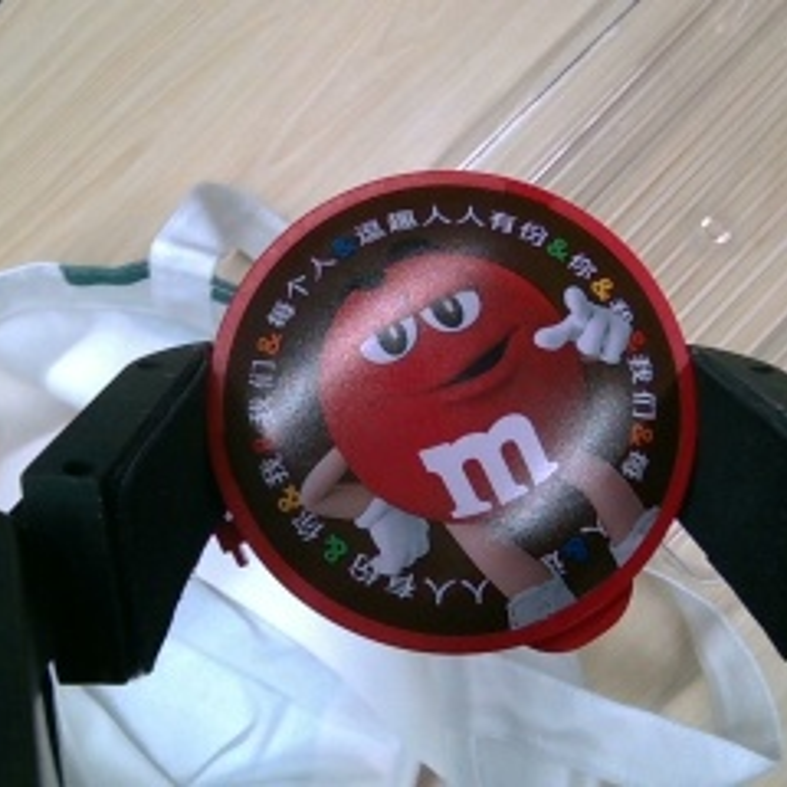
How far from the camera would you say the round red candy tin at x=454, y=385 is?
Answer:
approximately 9.2 centimeters
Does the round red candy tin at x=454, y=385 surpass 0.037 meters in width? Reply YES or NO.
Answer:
YES
